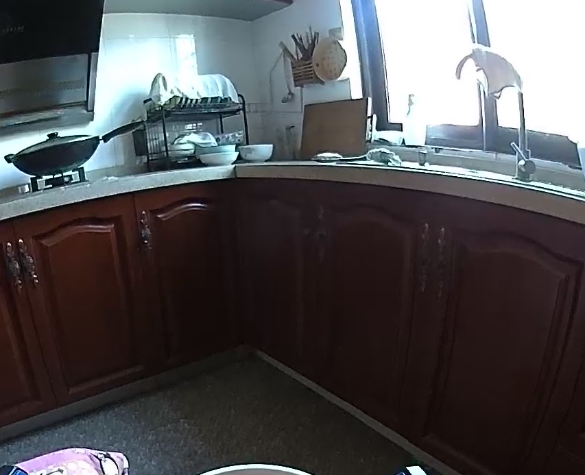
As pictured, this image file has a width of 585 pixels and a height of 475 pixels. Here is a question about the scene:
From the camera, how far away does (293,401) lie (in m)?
1.425

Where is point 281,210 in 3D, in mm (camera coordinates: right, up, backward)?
(-34, 91, -1406)

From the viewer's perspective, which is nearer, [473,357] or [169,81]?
[473,357]

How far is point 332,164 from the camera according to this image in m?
1.192

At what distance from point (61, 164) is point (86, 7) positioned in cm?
66.4

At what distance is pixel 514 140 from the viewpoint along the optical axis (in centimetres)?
134.8

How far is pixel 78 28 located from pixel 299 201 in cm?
109.8

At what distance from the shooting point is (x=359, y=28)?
1774mm

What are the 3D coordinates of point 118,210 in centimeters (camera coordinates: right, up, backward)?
(-55.2, 10.4, -129.7)

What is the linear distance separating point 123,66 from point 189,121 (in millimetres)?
418

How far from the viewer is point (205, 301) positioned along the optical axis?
1.564 m

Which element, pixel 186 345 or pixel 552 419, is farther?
pixel 186 345

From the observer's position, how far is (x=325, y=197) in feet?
4.100

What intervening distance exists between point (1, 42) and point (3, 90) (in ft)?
0.727

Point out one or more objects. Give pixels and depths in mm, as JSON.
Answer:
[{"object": "countertop", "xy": [407, 170], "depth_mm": 996}]

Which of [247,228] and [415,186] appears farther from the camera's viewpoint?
[247,228]

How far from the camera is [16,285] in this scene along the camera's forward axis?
1.091m

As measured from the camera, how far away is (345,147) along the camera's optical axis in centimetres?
181.4
